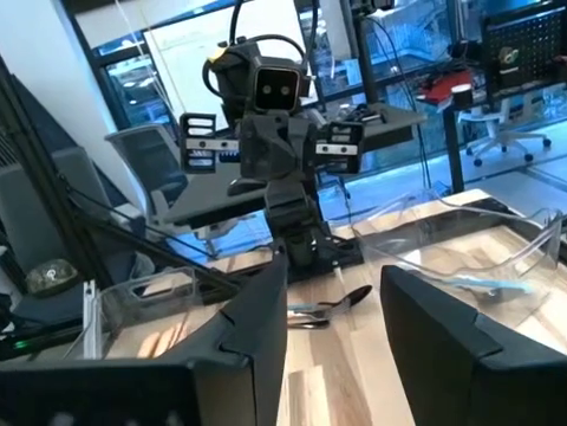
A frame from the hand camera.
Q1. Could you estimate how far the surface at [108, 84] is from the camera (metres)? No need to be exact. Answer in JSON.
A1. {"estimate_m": 3.6}

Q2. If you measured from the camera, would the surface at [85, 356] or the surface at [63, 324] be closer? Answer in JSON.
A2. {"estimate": "surface at [85, 356]"}

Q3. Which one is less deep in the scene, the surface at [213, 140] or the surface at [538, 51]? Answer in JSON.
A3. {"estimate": "surface at [213, 140]"}

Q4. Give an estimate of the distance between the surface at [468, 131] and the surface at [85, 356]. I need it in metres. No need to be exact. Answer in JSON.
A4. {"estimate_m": 3.7}

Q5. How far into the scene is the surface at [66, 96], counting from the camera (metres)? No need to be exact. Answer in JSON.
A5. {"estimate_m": 3.3}

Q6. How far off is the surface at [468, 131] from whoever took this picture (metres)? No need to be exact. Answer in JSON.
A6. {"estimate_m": 3.5}

